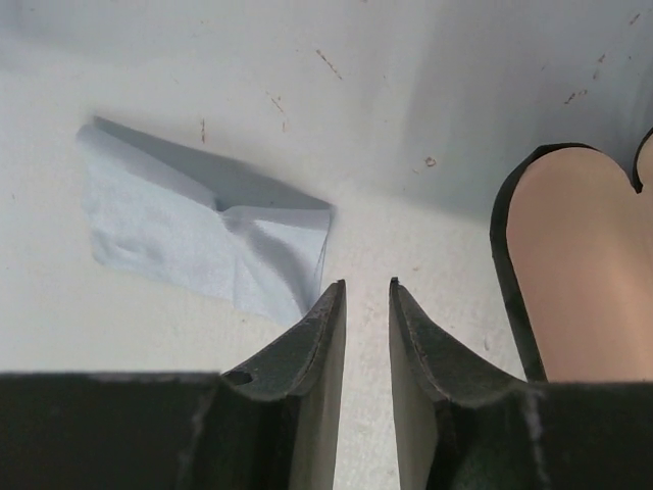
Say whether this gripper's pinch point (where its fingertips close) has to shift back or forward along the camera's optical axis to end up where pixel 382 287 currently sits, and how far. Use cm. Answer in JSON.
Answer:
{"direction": "forward", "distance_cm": 5.2}

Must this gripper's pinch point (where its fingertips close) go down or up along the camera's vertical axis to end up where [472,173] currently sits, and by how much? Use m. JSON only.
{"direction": "up", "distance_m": 0.046}

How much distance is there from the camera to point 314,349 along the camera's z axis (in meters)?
0.090

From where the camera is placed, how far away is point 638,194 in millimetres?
152

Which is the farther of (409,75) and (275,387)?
(409,75)

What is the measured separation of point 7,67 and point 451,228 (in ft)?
0.762

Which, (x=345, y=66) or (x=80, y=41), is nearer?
(x=345, y=66)

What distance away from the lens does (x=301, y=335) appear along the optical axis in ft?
0.322

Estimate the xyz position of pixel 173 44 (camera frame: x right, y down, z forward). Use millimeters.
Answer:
(-67, -89, 202)

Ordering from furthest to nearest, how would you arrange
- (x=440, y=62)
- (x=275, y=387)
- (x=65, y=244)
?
1. (x=65, y=244)
2. (x=440, y=62)
3. (x=275, y=387)

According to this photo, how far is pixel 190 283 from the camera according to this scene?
0.236m

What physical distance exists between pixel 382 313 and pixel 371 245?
0.109ft

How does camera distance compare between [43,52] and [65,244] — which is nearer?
[43,52]

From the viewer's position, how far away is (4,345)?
0.975ft

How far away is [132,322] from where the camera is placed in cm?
25.7

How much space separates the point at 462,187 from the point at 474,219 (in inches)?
0.58

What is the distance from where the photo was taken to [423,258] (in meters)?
0.190

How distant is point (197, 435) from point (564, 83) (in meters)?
0.172

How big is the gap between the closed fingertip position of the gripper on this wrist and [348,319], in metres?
0.065

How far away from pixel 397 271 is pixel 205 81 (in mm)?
120

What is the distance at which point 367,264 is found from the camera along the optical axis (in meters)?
0.200

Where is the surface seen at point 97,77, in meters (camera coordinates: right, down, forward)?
(-0.108, -0.080, 0.219)

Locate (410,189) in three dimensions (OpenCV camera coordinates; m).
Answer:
(0.036, -0.023, 0.184)

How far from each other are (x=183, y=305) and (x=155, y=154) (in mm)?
79

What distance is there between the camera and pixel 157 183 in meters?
0.225

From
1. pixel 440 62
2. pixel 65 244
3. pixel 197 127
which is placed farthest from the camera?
pixel 65 244

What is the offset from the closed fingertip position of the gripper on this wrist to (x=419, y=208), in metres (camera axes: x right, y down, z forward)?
(0.026, -0.032, 0.036)
